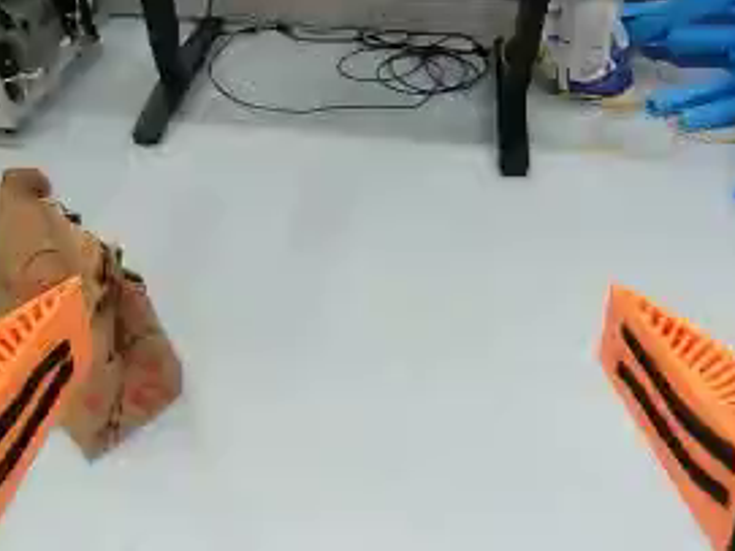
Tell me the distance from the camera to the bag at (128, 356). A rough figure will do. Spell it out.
Ninety-four centimetres.
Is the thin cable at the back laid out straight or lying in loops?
The cable is lying in loose loops.
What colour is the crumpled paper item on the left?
The crumpled paper item is brown.
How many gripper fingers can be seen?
Two fingers
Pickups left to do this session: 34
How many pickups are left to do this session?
34 pickups
